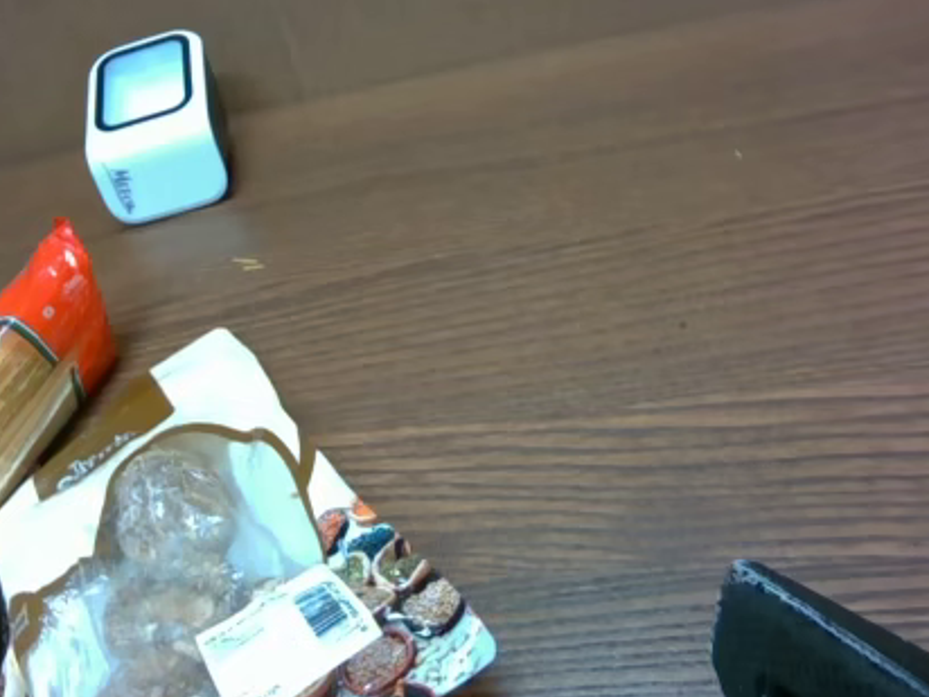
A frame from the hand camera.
### What distance lies between the printed barcode at pixel <325, 607> and the tips of the gripper (mm)?
140mm

### To point the jaws dead-on at the packet at pixel <231, 605>, how much should they move horizontally and vertically in the gripper frame (mm)?
42mm to the left; 110mm down

